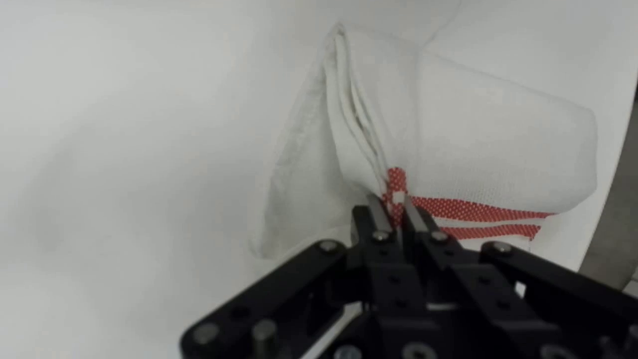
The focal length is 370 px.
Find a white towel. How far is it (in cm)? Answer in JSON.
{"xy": [412, 126], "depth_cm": 17.3}
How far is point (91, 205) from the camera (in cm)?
20.0
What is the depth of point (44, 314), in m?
0.205
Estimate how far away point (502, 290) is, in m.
0.096
